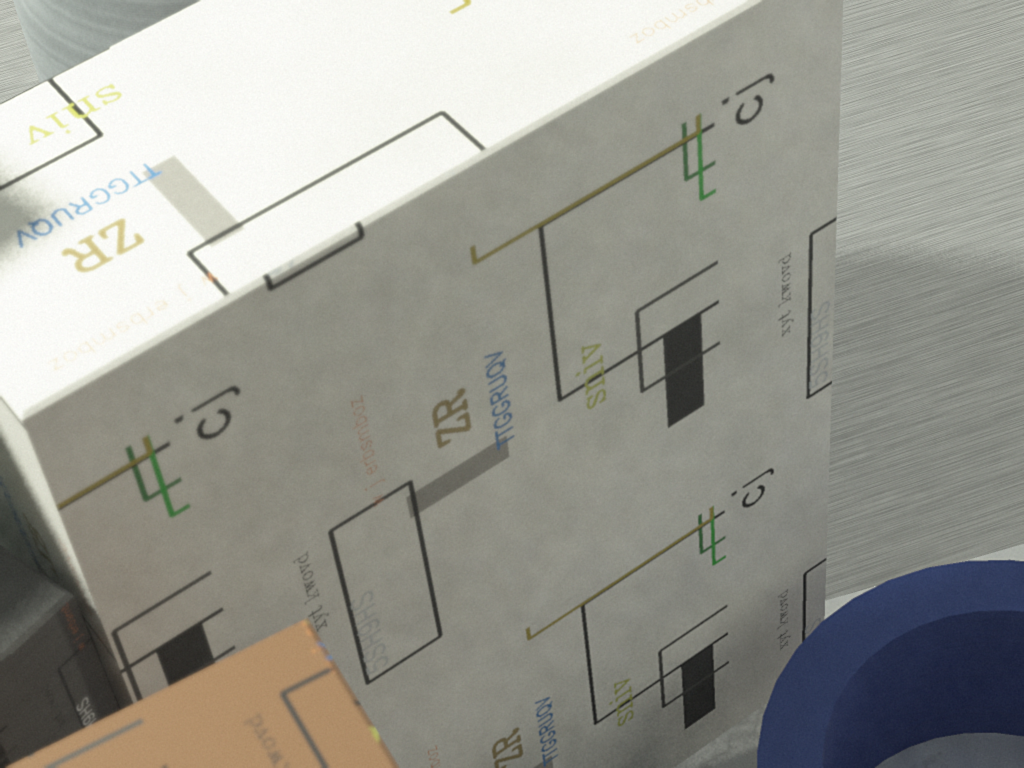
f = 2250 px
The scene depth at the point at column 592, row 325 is 385 millimetres.
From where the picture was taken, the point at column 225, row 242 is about 334 millimetres away.
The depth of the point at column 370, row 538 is 383 millimetres.
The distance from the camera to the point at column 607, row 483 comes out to 419 millimetres.
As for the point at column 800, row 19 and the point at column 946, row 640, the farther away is the point at column 946, row 640.
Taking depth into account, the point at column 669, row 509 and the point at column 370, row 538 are 77 millimetres apart.
